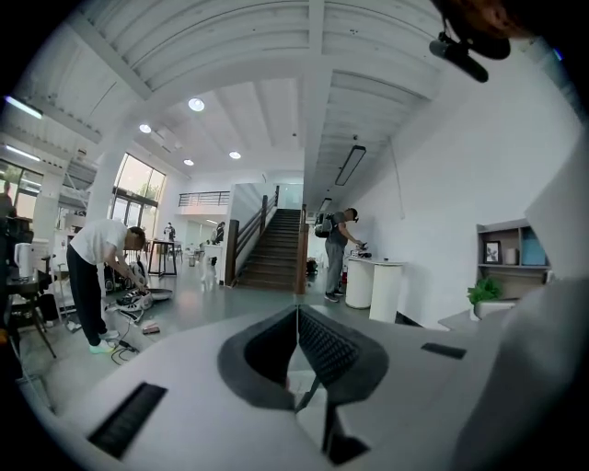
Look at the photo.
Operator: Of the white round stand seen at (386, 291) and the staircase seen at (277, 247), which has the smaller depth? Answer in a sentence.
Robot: For the white round stand seen at (386, 291) versus the staircase seen at (277, 247), closer to the camera is the white round stand.
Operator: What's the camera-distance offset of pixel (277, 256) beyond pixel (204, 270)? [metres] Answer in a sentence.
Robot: From the camera, pixel (277, 256) is more distant than pixel (204, 270) by 0.94 m.
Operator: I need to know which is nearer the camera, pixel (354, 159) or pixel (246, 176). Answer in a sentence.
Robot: Depth-wise, of pixel (354, 159) and pixel (246, 176), the nearer is pixel (354, 159).
